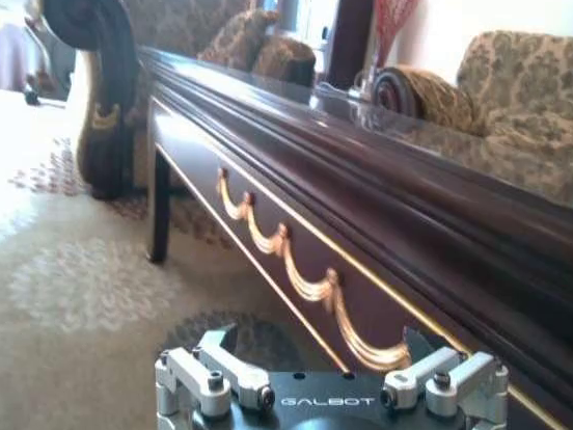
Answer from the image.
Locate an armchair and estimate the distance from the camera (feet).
(524, 84), 5.9ft
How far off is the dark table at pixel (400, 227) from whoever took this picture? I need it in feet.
1.0ft
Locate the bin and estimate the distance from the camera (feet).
I can't find the bin in this picture.
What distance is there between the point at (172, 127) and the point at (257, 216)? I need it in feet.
1.5ft
